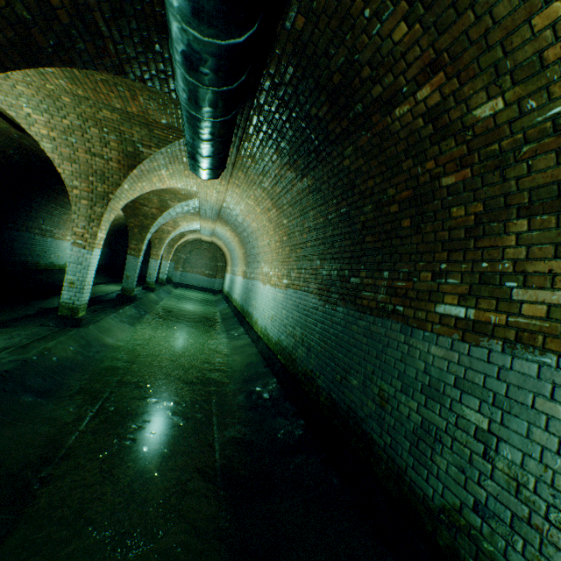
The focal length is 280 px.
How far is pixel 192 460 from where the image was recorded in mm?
3576

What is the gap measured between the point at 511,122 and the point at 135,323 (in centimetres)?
997

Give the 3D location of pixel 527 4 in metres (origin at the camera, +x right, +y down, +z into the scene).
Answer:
(1.36, -1.52, 1.55)

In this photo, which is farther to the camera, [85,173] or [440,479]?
[85,173]

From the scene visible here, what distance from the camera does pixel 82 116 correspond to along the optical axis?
516 centimetres

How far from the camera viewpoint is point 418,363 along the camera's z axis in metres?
2.62

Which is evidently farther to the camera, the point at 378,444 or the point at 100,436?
the point at 100,436

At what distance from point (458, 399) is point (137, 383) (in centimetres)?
534

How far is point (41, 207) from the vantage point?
1239cm

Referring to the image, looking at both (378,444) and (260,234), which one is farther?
(260,234)

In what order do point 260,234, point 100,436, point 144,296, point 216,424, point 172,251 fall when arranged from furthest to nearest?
point 172,251 → point 144,296 → point 260,234 → point 216,424 → point 100,436

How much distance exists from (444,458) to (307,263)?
4055mm

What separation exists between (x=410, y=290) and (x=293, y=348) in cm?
338

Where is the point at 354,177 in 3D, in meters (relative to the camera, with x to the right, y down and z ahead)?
(0.95, -1.33, 3.61)

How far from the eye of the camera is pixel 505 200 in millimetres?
1990

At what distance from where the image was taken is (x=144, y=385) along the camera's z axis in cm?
537

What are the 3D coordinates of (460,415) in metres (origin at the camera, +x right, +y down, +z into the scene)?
(1.38, 1.03, 2.14)

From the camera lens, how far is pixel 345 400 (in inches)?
143

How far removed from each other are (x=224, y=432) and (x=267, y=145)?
4.66 meters

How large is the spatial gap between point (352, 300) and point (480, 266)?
1.87 meters

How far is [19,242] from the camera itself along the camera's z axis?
11.8 m

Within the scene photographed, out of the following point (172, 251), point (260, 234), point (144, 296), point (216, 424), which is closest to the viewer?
point (216, 424)

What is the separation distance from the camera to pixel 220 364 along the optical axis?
7.06 metres
